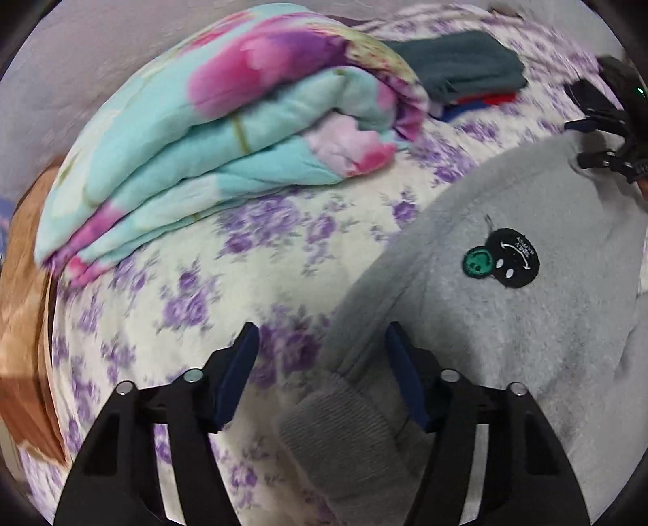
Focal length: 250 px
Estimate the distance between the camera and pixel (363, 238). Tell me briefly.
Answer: About 0.154 m.
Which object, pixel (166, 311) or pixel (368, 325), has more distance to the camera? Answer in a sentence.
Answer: Pixel (166, 311) is further.
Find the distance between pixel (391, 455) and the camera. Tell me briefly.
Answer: 0.082 m from the camera.
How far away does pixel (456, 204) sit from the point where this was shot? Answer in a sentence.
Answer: The depth is 0.128 m.
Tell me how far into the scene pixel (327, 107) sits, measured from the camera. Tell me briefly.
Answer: Maybe 0.140 m.
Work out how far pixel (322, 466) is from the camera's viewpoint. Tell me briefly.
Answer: Maybe 0.084 m.
